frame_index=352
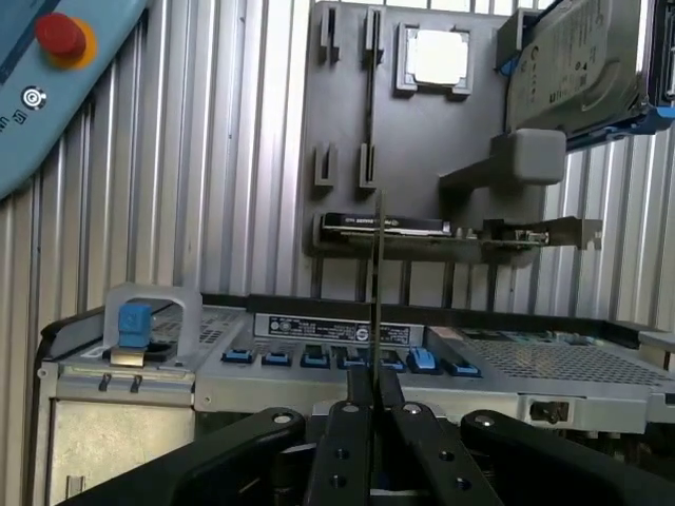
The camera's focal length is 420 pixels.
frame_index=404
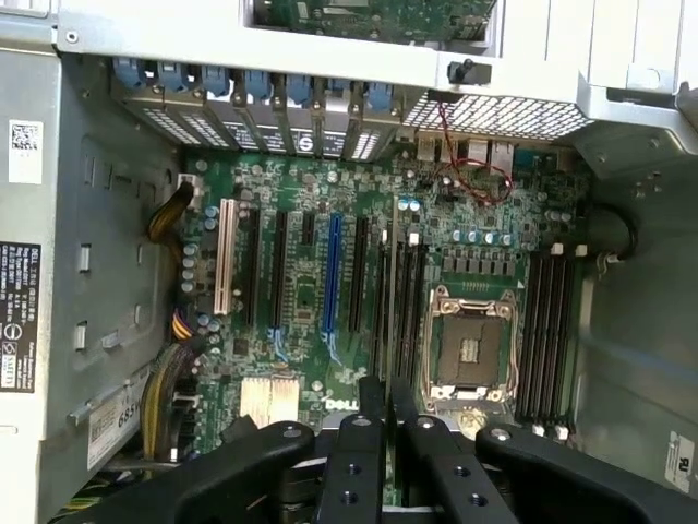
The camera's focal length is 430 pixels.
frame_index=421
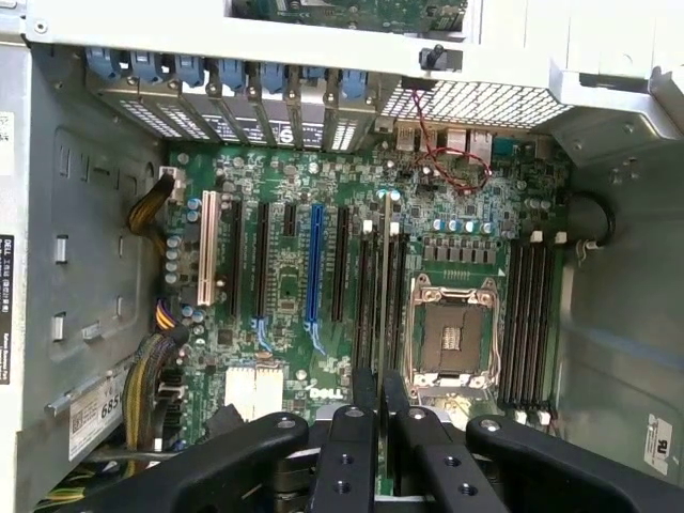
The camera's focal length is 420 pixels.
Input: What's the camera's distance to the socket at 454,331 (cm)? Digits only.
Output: 34.7
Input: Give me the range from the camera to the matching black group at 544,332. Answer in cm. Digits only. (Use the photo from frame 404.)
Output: 35.3
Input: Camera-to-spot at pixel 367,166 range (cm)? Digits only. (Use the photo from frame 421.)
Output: 33.5
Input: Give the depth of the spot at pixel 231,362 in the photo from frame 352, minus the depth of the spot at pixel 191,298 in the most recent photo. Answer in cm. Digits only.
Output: -11.1
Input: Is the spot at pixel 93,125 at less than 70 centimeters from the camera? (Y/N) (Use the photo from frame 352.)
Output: Y
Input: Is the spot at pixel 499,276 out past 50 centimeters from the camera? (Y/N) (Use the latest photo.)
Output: N
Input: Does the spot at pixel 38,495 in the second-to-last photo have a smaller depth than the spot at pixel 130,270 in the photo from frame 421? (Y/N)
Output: Y
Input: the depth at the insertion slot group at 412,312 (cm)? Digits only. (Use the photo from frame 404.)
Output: 34.3
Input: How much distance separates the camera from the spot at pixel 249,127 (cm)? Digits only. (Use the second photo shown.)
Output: 26.3
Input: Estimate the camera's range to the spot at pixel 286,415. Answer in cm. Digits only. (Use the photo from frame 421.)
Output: 10.5
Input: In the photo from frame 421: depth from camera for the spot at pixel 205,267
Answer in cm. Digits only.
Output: 32.0
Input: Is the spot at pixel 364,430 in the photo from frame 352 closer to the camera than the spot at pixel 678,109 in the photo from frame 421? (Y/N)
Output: Y
